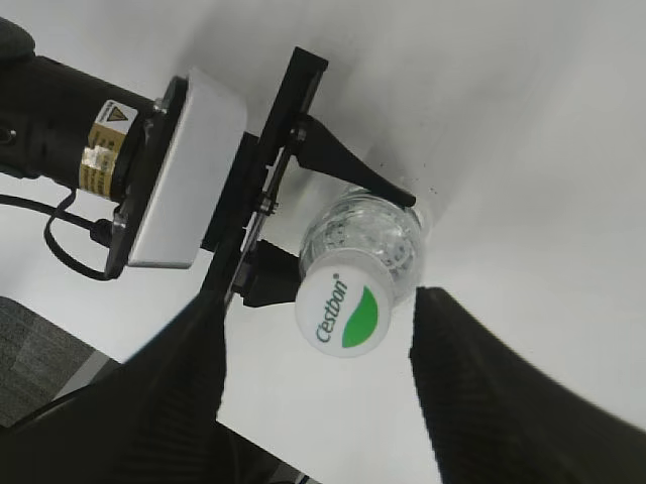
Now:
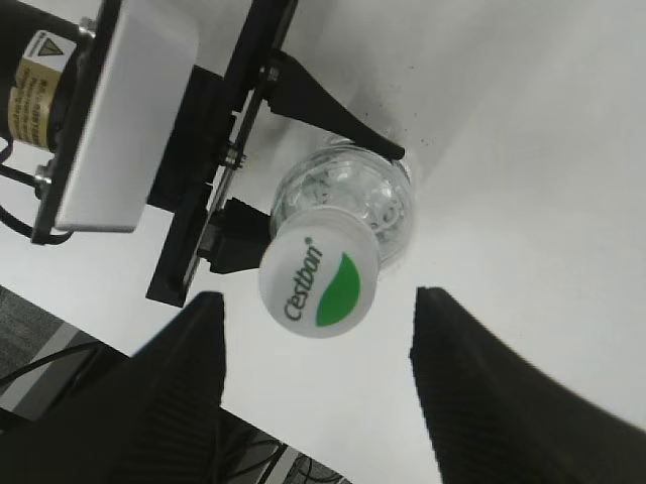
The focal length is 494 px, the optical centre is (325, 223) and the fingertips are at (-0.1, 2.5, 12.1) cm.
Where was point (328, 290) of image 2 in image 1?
[352, 317]
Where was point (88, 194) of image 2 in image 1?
[155, 236]
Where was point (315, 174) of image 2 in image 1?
[337, 221]
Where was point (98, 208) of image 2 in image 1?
[162, 248]
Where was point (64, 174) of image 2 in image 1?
[137, 220]
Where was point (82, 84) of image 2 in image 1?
[154, 148]
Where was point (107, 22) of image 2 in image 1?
[176, 102]
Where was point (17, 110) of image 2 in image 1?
[87, 165]
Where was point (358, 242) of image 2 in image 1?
[376, 278]
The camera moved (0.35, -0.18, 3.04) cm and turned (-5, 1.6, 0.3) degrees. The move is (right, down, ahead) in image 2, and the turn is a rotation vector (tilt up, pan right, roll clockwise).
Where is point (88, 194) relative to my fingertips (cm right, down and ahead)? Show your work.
Same point in image 1: (155, 236)
Lens distortion: small
Corrected for the turn = (155, 236) rotated by (5, -1.6, -0.3) degrees = (139, 194)
Shift in x = 139 − 88 = 51 px
Pixels from centre = 139 − 325 = -186 px
Depth = (focal length × move right − pixels from centre × move ahead) / shift = (494 × 0.35 − (-186) × 3.04) / 51 = (172.9 − (-565.44)) / 51 = 738.34 / 51 = 14.5 cm
Right of the camera = (x − centre x) × depth / focal length = (88 − 325) × 14.5 / 494 = -7.0 cm
Down from the camera = (y − centre y) × depth / focal length = (194 − 223) × 14.5 / 494 = -0.9 cm
From the fingertips = (right, down, depth) − fingertips = (-7.0, -0.9, 14.5) − (-0.1, 2.5, 12.1) = (-6.9, -3.4, 2.4) cm
Between the fingers? no
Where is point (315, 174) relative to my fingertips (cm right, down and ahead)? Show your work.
Same point in image 1: (337, 221)
Lens distortion: small
Corrected for the turn = (337, 221) rotated by (5, -1.6, -0.3) degrees = (323, 178)
Shift in x = 323 − 315 = 8 px, too small to triangulate
Depth ≈ 19.4 cm
Right of the camera = (x − centre x) × depth / focal length = (315 − 325) × 19.4 / 494 = -0.4 cm
Down from the camera = (y − centre y) × depth / focal length = (174 − 223) × 19.4 / 494 = -1.9 cm
From the fingertips = (right, down, depth) − fingertips = (-0.4, -1.9, 19.4) − (-0.1, 2.5, 12.1) = (-0.3, -4.4, 7.3) cm
Between the fingers? no
